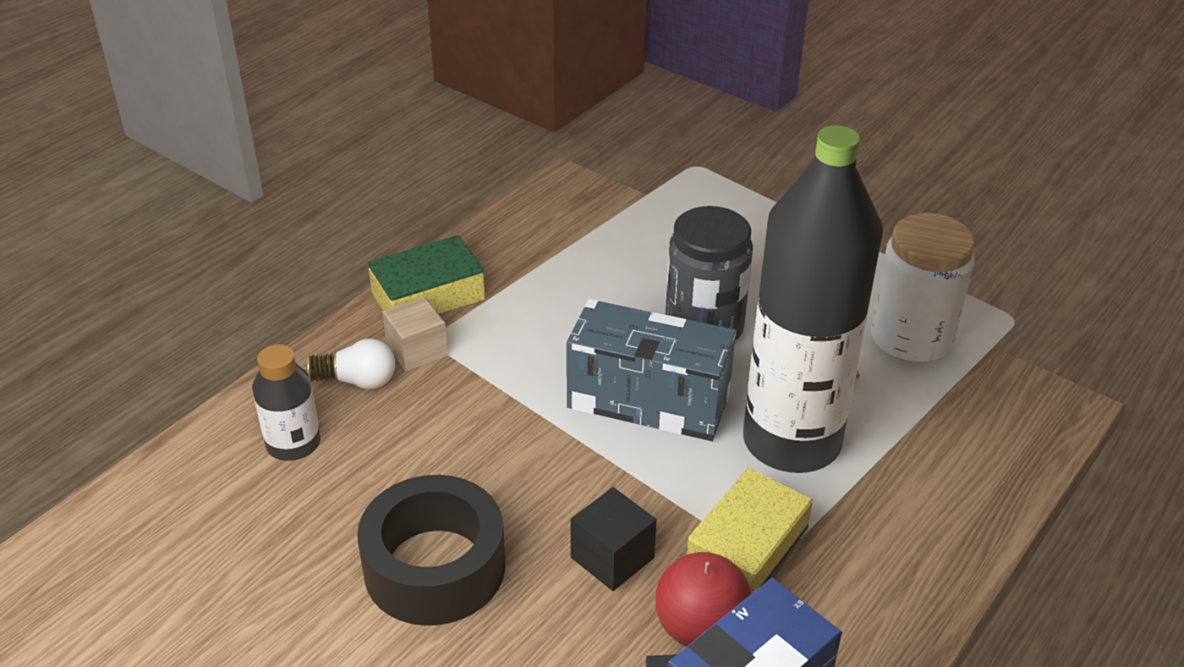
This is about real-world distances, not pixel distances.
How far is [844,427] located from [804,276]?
18.8cm

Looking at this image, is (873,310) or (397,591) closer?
(397,591)

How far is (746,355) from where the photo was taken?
1.234 m

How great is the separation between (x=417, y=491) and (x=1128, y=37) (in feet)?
9.401

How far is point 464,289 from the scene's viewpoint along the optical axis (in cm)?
127.0

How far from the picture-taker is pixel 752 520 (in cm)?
103.3

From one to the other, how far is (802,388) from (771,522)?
111 millimetres

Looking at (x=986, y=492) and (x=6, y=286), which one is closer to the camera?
(x=986, y=492)

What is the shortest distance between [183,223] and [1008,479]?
2003mm

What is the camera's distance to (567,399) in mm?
1170

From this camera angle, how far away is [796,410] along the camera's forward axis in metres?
1.072

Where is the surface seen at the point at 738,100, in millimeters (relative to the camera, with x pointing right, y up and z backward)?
(346, 549, -3066)

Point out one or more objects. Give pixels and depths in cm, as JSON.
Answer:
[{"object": "bulb", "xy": [355, 365], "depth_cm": 116.6}]

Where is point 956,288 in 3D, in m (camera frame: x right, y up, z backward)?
(0.327, 0.041, -1.167)

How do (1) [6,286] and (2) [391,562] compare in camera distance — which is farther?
(1) [6,286]

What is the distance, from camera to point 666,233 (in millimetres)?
1379

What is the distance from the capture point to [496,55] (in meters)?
2.933

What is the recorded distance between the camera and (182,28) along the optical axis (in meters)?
2.543
